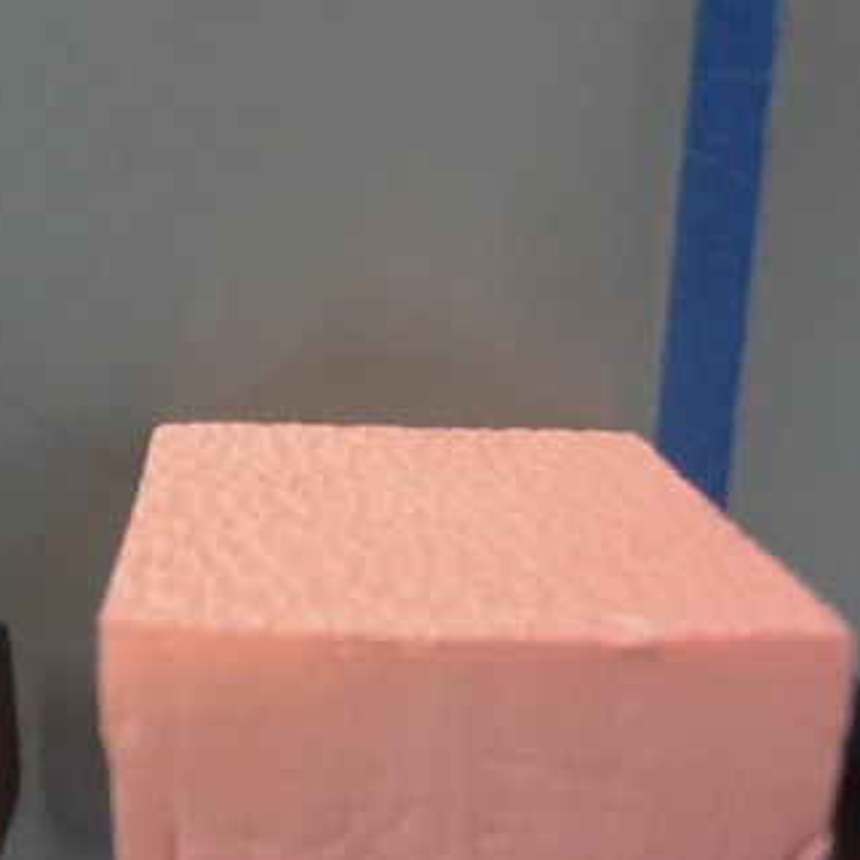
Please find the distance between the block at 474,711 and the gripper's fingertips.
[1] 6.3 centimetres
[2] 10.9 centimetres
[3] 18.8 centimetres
1
